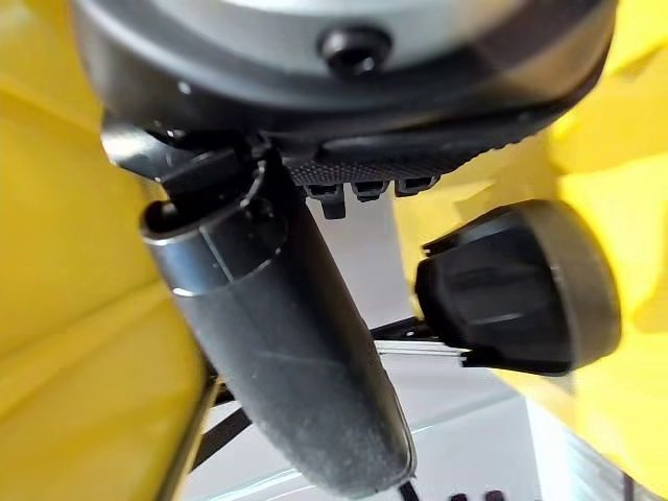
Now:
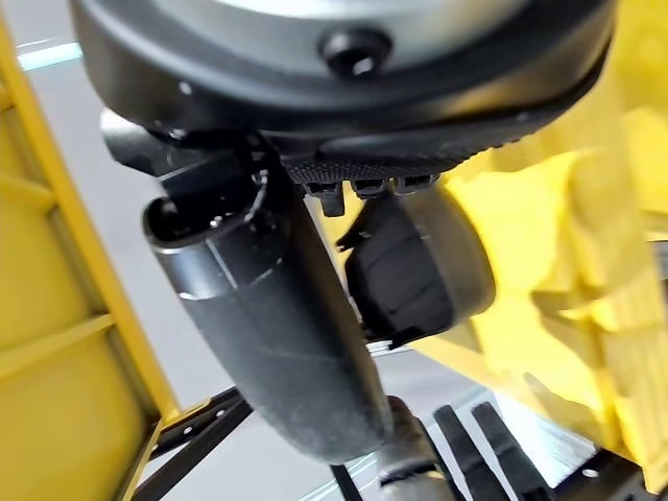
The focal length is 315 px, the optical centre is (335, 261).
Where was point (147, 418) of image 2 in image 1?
[207, 371]
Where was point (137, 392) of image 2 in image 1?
[201, 348]
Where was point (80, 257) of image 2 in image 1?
hidden
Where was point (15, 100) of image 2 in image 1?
hidden
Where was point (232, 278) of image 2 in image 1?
moved
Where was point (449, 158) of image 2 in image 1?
on the gripper
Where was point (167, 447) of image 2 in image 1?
[226, 404]
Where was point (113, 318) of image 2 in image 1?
hidden
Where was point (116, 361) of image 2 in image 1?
hidden
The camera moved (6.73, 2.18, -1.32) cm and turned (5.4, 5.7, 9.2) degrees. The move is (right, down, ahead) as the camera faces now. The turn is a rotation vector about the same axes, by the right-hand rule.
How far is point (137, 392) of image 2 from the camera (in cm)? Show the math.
Same point in image 1: (201, 348)
Lens distortion: small
With the camera's turn undone = (201, 348) rotated by (-5.4, -5.7, -9.2) degrees = (177, 411)
Disparity in x = 177 - 137 = 40 px
Pixels from centre = 177 - 335 = -158 px
Depth = (focal length * move right - pixels from centre * move ahead) / disparity = (315 * 6.73 - (-158) * (-1.32)) / 40 = (2119.95 - 208.56) / 40 = 1911.39 / 40 = 47.8 cm
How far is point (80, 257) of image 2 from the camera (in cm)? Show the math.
Same point in image 1: hidden, so can't triangulate
Depth by eye ~ 47.2 cm
